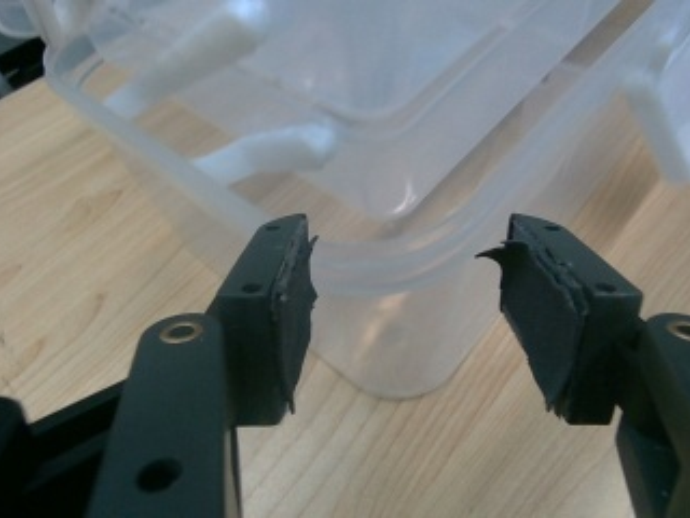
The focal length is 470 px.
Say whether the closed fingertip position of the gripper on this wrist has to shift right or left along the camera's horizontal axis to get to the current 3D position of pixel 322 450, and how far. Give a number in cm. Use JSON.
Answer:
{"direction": "left", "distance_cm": 2.6}

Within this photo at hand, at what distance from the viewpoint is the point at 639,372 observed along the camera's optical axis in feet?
0.227

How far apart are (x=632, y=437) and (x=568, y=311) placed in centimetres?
2.1

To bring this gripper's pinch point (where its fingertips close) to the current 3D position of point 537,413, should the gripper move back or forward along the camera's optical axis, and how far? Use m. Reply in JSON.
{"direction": "forward", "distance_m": 0.063}

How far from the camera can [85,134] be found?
0.335 m

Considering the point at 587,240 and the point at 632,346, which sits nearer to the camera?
the point at 632,346

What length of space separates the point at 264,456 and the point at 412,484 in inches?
2.29

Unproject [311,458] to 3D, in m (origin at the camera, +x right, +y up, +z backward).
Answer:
(-0.013, -0.076, -0.179)

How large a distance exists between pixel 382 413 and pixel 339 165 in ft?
0.466

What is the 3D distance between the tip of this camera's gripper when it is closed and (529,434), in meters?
0.101

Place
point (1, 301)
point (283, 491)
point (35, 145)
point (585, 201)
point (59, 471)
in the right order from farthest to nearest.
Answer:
point (35, 145) → point (1, 301) → point (585, 201) → point (283, 491) → point (59, 471)

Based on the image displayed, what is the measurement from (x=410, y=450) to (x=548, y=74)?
24.4 cm

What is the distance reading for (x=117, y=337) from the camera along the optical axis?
0.748 feet

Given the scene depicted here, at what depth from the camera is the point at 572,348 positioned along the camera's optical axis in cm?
7.6

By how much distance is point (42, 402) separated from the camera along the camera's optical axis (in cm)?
21.5

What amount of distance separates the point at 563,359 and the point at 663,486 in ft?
0.076

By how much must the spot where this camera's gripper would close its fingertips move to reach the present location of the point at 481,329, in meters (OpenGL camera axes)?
(0.040, -0.027, -0.082)

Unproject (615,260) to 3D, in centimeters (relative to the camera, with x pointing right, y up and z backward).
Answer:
(12.4, -0.1, -20.6)

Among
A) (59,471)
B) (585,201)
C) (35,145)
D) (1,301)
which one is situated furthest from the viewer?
(35,145)

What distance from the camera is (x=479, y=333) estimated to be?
0.193 metres

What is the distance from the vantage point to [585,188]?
0.219 m

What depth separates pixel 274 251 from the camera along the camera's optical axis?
0.304 ft

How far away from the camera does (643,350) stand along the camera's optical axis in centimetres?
6.9

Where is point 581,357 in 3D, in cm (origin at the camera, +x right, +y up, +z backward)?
(4.0, -1.6, -7.6)

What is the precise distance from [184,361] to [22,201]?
0.296 meters

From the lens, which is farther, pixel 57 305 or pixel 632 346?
pixel 57 305

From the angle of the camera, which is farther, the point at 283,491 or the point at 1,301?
the point at 1,301
